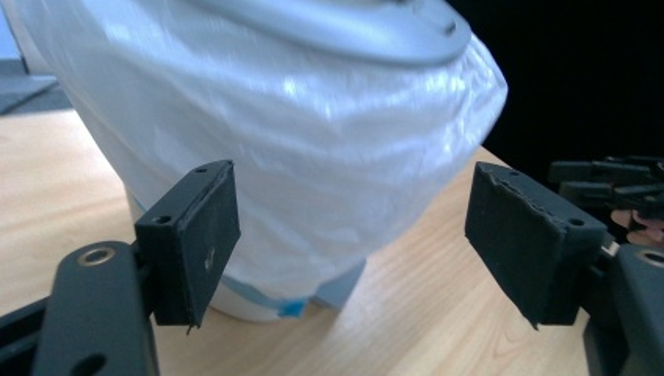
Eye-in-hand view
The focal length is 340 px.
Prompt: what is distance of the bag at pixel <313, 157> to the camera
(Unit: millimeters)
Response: The depth is 136 millimeters.

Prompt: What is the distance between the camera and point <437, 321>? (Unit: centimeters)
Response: The camera is 33.8 centimeters from point <437, 321>.

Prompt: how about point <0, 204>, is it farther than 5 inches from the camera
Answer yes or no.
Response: yes

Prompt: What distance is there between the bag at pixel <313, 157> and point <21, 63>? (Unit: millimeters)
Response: My estimate is 1793 millimeters.

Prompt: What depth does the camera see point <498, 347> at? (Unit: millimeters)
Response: I'd say 335 millimeters.

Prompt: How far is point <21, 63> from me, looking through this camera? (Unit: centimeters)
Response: Somewhere near 134.6 centimeters.

